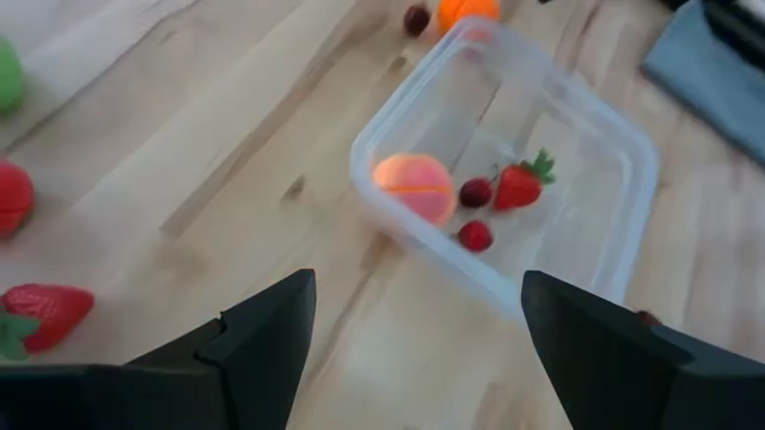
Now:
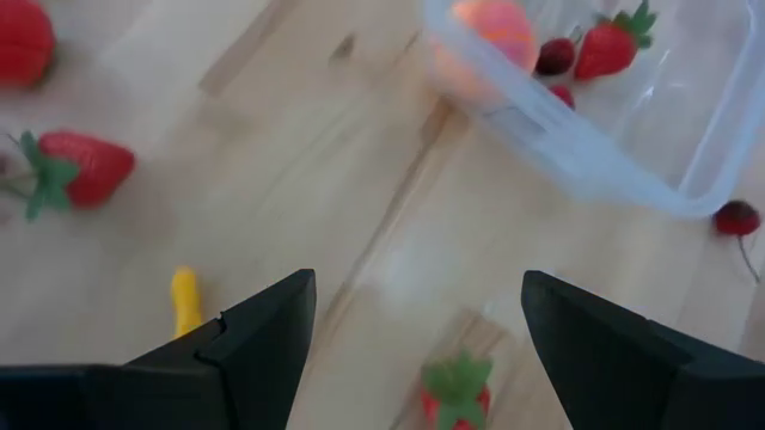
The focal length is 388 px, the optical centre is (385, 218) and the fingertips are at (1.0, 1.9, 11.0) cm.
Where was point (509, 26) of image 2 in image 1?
[427, 181]
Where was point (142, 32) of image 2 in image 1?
[115, 183]
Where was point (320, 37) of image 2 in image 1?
[274, 181]
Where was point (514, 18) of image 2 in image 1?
[432, 174]
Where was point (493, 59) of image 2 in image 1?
[408, 218]
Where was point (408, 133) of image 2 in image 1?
[350, 264]
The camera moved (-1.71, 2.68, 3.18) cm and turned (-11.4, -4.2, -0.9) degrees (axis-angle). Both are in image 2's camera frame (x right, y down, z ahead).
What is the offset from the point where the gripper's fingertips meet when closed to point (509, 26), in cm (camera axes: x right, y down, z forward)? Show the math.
Same point in image 1: (427, 181)
Lens distortion: small
With the camera's turn undone = (427, 181) rotated by (11.4, 4.2, 0.9) degrees = (460, 101)
Parallax in y = 101 - 26 = 75 px
Pixels from centre = 101 - 218 = -117 px
Depth = (focal length × move down - pixels from centre × move ahead) / parallax = (388 × 2.68 - (-117) × 3.18) / 75 = (1039.84 - (-372.06)) / 75 = 1411.9 / 75 = 18.8 cm
Right of the camera = (x - centre x) × depth / focal length = (509 - 385) × 18.8 / 388 = 6.0 cm
Down from the camera = (y - centre y) × depth / focal length = (26 - 218) × 18.8 / 388 = -9.3 cm
Offset = (right, down, depth) - fingertips = (6.0, -9.3, 18.8) - (1.0, 1.9, 11.0) = (5.0, -11.2, 7.8) cm
Would closing now pinch that exact spot? no
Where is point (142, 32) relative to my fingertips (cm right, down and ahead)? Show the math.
Same point in image 1: (115, 183)
Lens distortion: small
With the camera's turn undone = (115, 183) rotated by (11.4, 4.2, 0.9) degrees = (147, 102)
Parallax in y = 102 - 32 = 70 px
Pixels from centre = 102 - 218 = -116 px
Depth = (focal length × move down - pixels from centre × move ahead) / parallax = (388 × 2.68 - (-116) × 3.18) / 70 = (1039.84 - (-368.88)) / 70 = 1408.72 / 70 = 20.1 cm
Right of the camera ≈ -12.8 cm
Down from the camera ≈ -9.8 cm
Offset = (right, down, depth) - fingertips = (-12.8, -9.8, 20.1) - (1.0, 1.9, 11.0) = (-13.8, -11.7, 9.1) cm
Would closing now pinch that exact spot? no
